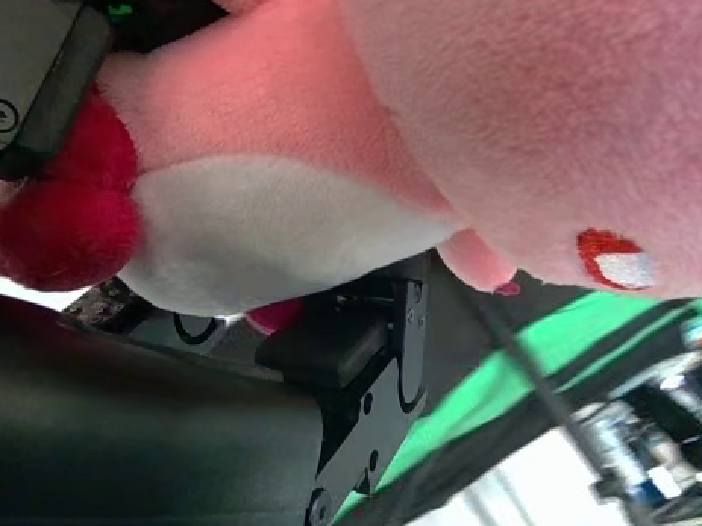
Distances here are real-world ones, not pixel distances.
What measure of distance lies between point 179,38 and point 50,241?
3.3 centimetres

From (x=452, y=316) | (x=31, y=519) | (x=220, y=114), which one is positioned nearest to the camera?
(x=31, y=519)

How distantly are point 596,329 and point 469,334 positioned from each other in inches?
9.33

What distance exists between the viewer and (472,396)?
0.777 m

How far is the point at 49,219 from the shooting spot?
0.074 m

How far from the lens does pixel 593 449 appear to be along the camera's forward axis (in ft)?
2.094

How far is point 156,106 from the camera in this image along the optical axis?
0.081m

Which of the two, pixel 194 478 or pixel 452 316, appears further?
pixel 452 316

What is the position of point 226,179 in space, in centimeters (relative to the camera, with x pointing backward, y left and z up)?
(-7.8, 1.6, 1.1)

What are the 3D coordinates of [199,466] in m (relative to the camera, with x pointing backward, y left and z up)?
(-0.067, 0.017, -0.023)

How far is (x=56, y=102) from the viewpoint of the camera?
70 millimetres

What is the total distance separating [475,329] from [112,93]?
0.710m

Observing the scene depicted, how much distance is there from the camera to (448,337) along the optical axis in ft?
2.524

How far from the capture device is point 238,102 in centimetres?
7.7

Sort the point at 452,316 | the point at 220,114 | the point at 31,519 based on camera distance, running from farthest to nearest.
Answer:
the point at 452,316
the point at 220,114
the point at 31,519

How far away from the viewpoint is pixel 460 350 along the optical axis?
76.0 cm

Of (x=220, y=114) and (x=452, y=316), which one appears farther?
(x=452, y=316)

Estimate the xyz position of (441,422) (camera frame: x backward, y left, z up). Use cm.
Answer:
(-79.2, -11.9, -20.9)

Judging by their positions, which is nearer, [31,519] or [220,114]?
[31,519]

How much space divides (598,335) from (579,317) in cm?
16.5

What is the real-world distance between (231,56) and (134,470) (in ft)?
0.171

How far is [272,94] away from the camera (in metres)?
0.076

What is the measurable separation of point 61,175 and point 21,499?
0.039 m
